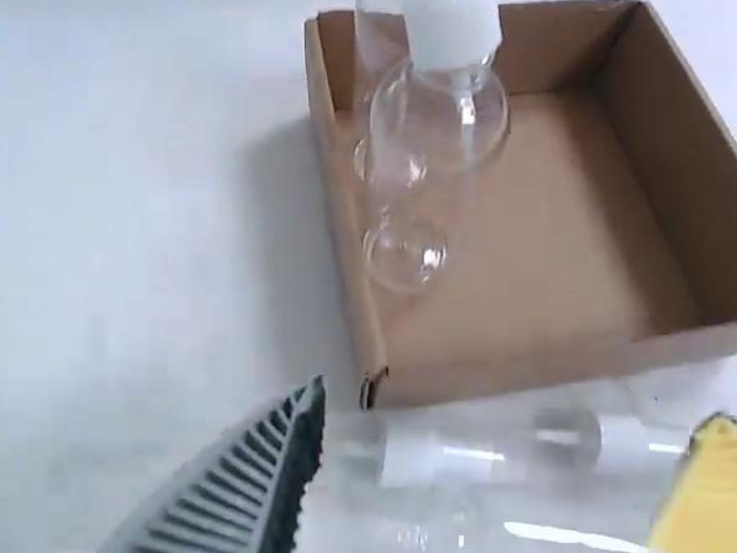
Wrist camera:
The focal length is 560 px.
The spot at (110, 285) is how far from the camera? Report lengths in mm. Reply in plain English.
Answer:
Looking through the camera, the spot at (110, 285) is about 222 millimetres away.
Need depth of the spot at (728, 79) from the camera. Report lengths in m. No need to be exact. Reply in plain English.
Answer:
The spot at (728, 79) appears at a camera distance of 0.29 metres.
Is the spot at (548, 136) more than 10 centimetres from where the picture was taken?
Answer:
yes
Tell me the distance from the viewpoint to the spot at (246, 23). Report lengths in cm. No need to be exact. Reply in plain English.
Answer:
In camera coordinates, the spot at (246, 23) has a depth of 29 centimetres.
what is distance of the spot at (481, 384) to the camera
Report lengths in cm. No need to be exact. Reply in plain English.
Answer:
From the lens, the spot at (481, 384) is about 19 centimetres away.
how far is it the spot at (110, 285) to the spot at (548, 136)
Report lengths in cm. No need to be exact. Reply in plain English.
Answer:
As the crow flies, the spot at (110, 285) to the spot at (548, 136) is 20 centimetres.
